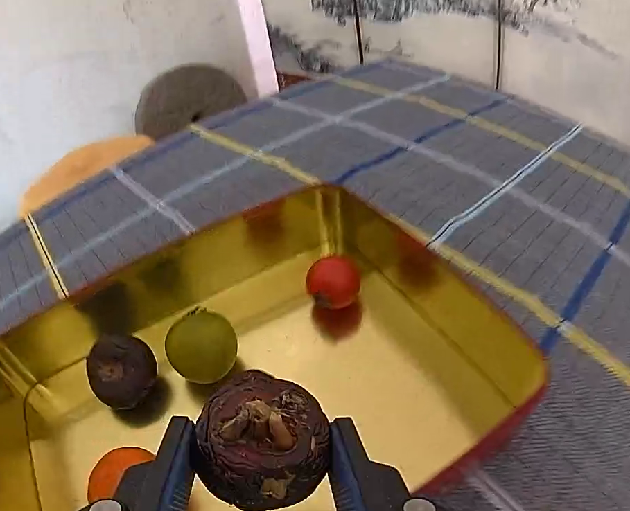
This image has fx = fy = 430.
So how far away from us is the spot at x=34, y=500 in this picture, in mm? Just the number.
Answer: 152
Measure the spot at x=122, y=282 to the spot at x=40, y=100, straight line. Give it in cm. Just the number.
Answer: 143.2
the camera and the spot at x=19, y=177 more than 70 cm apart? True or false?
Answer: true
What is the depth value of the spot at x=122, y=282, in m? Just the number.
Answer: 0.223
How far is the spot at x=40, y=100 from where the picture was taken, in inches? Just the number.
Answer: 48.1
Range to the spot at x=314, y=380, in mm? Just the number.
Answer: 214
